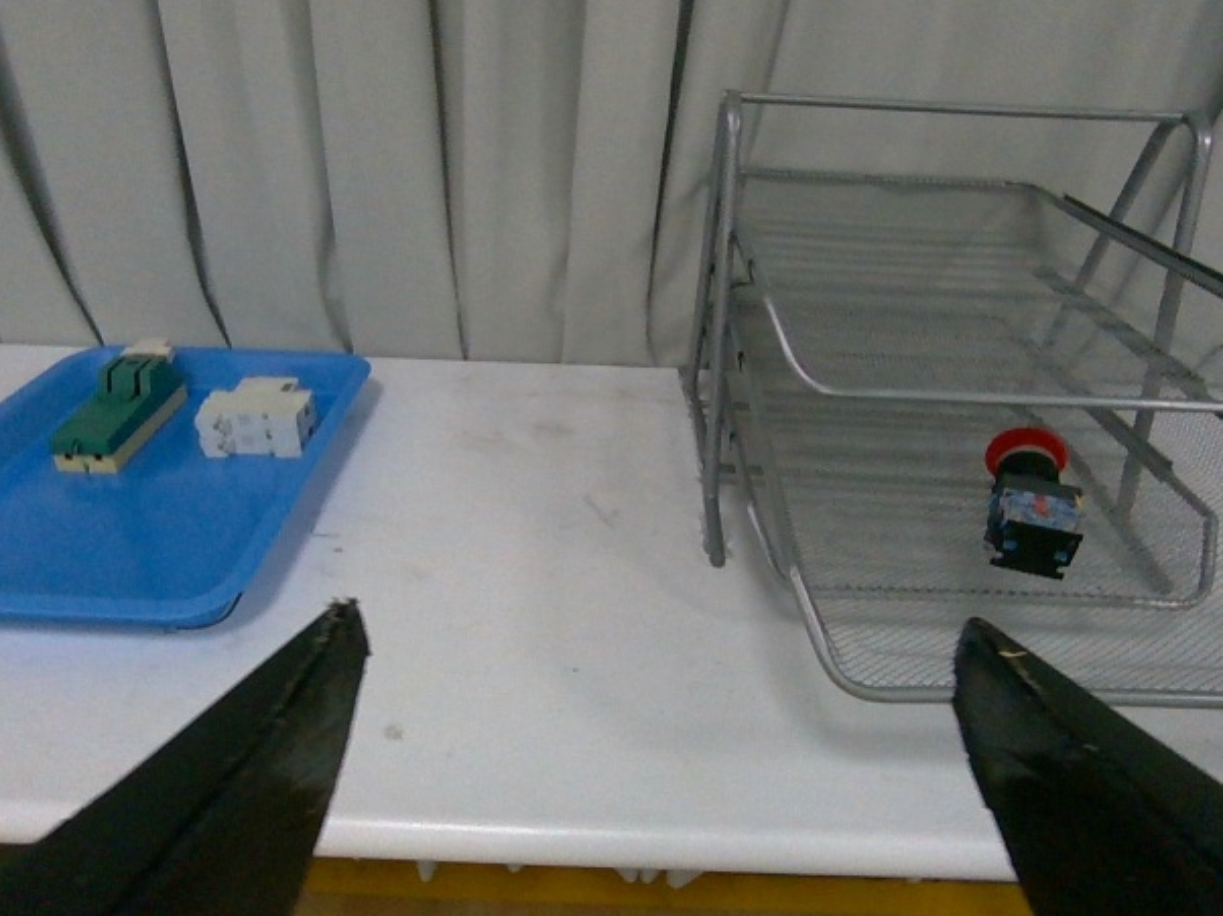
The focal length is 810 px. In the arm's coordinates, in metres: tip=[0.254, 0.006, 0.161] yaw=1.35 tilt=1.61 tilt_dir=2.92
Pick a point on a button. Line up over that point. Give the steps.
Button: pixel (1033, 512)
Going straight down, the gripper lands: below the image
Offset right in the image ≈ 0.214 m
Offset up in the image ≈ 0.235 m
Image right, in the arm's axes = (cos(yaw), sin(yaw)) = (cos(1.35), sin(1.35)) = (0.219, 0.976)
Image up, in the arm's axes = (-sin(yaw), cos(yaw)) = (-0.976, 0.219)
Move = offset right × image right + offset up × image up = 0.214 × (0.219, 0.976) + 0.235 × (-0.976, 0.219) = (-0.182, 0.260) m
New position = tip + move = (0.254, 0.006) + (-0.182, 0.260) = (0.072, 0.266) m
Length of the move = √((-0.182)² + 0.260²) = 0.317 m
Lined up to begin with (within 0.02 m)? 0.317 ≥ 0.02, so no
